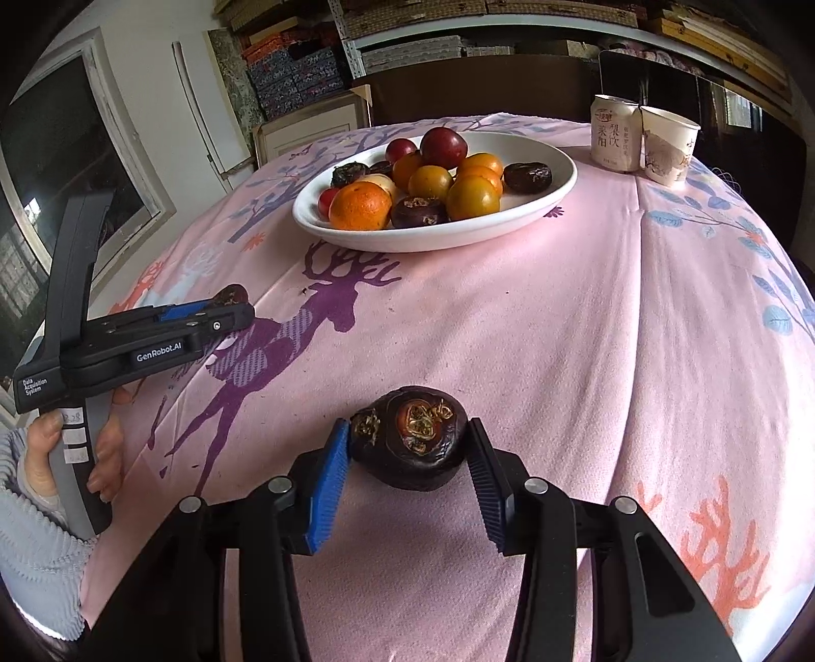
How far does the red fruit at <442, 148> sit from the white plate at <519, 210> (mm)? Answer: I get 97 mm.
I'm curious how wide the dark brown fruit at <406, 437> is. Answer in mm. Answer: Something like 41 mm.
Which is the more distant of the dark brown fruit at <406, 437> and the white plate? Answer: It would be the white plate.
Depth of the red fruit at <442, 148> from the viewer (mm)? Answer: Close to 210 mm.
